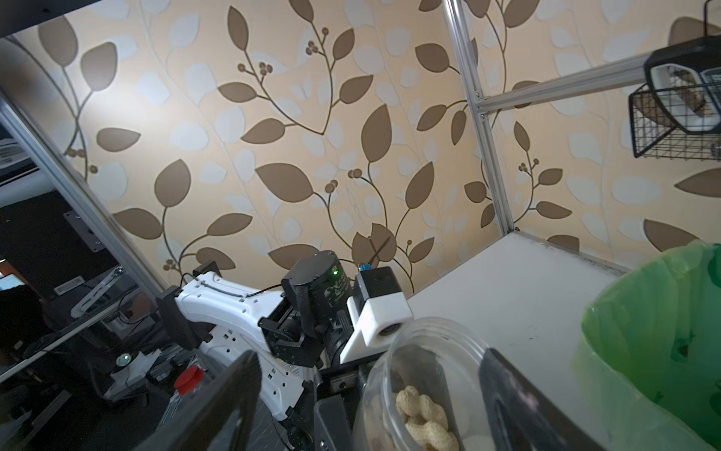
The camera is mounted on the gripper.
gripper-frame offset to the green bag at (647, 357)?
Right 12.6 inches, down 6.8 inches, forward 5.2 inches.
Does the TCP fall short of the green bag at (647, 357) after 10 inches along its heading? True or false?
False.
